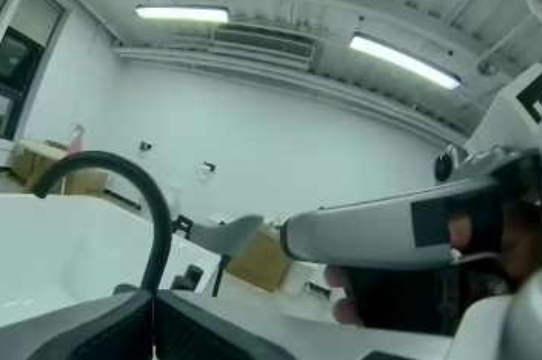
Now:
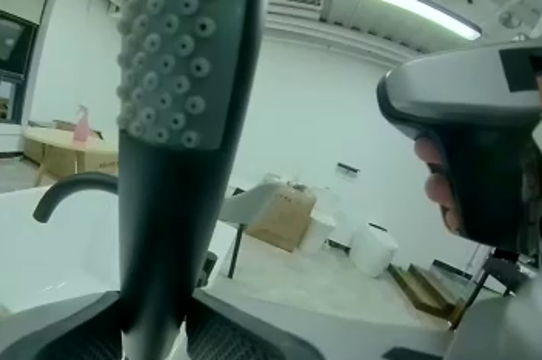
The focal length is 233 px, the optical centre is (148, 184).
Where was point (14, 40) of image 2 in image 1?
[18, 60]
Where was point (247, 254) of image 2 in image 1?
[227, 290]
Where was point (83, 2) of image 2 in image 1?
[90, 33]
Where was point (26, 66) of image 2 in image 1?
[27, 86]
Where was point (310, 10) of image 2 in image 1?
[300, 60]
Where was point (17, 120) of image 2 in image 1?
[10, 136]
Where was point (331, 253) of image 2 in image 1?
[312, 295]
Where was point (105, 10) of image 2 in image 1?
[109, 44]
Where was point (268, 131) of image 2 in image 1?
[253, 173]
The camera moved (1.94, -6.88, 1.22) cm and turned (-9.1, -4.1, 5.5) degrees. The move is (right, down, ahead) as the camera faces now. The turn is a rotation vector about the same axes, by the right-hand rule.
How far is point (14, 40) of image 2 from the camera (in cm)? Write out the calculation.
Match in image 1: (18, 60)
Lens distortion: too large to triangulate
Estimated depth: about 244.3 cm
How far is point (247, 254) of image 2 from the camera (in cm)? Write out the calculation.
Match in image 1: (227, 290)
Lens distortion: too large to triangulate
Estimated depth: about 191.4 cm
